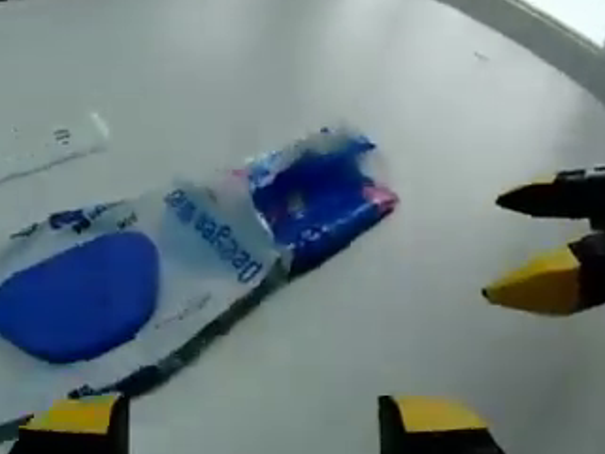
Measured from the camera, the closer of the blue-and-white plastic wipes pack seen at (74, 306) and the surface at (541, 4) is the blue-and-white plastic wipes pack seen at (74, 306).
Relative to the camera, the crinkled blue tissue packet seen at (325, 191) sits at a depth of two hundred ninety-eight millimetres.
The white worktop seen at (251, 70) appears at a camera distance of four hundred forty-nine millimetres.
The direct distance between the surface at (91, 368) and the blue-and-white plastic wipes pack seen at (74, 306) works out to thirty-eight millimetres.
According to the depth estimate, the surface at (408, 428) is ninety-one millimetres from the camera.
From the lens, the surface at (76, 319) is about one hundred ninety-one millimetres away.
